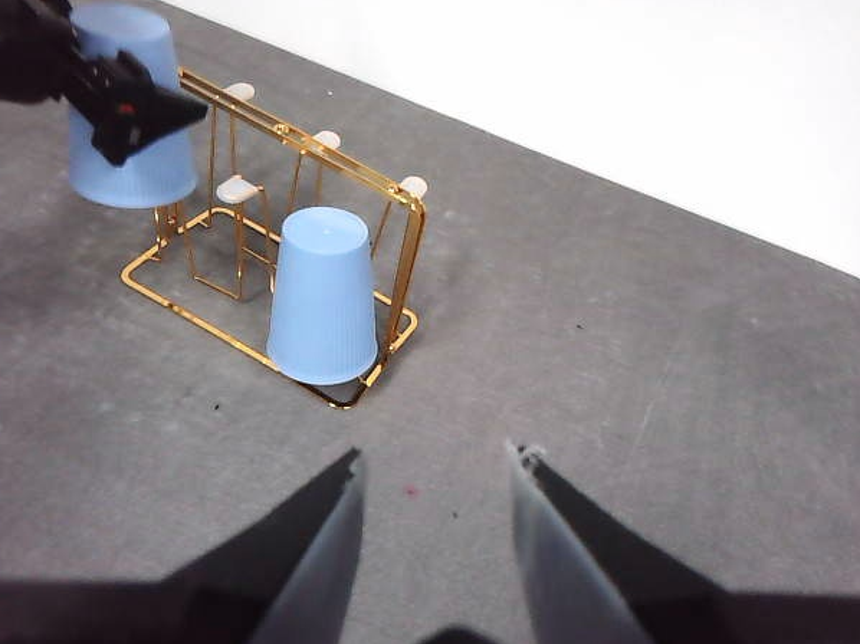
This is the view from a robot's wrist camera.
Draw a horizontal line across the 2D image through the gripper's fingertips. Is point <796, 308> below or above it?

above

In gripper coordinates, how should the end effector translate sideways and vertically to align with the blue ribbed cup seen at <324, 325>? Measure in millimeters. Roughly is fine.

left 84 mm, down 78 mm

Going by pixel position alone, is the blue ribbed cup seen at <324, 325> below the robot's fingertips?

no

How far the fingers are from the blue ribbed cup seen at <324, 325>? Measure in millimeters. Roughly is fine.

319 mm

